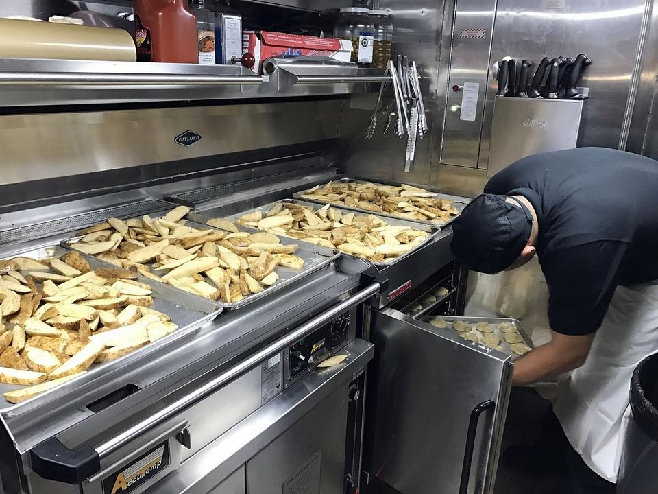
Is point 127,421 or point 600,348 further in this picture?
point 600,348

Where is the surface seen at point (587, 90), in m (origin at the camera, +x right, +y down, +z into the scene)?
(1.05, -0.63, 2.12)

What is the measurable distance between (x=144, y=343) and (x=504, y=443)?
188 centimetres

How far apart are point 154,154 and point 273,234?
1.66 ft

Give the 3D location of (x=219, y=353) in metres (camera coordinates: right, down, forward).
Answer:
(-0.24, 0.23, 1.16)

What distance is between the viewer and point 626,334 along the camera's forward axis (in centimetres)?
171

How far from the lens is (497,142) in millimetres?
2328

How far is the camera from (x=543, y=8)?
2.16 m

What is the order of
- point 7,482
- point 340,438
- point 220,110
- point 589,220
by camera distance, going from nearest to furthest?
point 7,482 → point 589,220 → point 340,438 → point 220,110

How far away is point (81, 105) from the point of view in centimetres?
159

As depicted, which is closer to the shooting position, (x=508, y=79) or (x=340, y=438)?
(x=340, y=438)

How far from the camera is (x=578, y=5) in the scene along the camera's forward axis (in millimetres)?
2088

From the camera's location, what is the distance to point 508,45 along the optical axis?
2.27 m

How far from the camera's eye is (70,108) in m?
1.56

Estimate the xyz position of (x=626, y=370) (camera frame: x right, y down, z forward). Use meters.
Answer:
(0.97, 0.40, 1.71)

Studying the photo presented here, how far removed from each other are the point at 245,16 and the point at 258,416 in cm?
154

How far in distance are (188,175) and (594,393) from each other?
166 cm

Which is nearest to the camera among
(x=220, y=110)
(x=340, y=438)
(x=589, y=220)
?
(x=589, y=220)

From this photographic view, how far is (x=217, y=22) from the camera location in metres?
1.72

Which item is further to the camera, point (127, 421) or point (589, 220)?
point (589, 220)

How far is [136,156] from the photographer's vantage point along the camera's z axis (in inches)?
69.5

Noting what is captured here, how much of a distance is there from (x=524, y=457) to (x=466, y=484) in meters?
0.84

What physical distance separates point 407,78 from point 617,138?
0.91m
